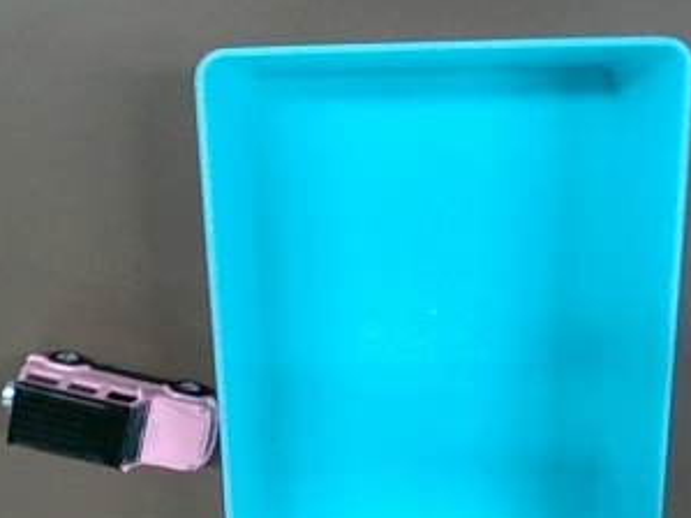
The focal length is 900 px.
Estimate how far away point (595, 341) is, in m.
0.54
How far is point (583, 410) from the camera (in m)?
0.56
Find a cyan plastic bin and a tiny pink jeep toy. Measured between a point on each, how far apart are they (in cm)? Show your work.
Cyan plastic bin: at (444, 223), depth ~ 54.5 cm
Tiny pink jeep toy: at (79, 408), depth ~ 53.7 cm
Gap in the image plane ~ 24.7 cm
Depth gap = 54.5 - 53.7 = 0.8 cm
Total distance = sqrt(gap in the image plane**2 + depth gap**2) = sqrt(24.7**2 + 0.8**2) = 24.7 cm
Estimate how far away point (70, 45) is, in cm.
52.5
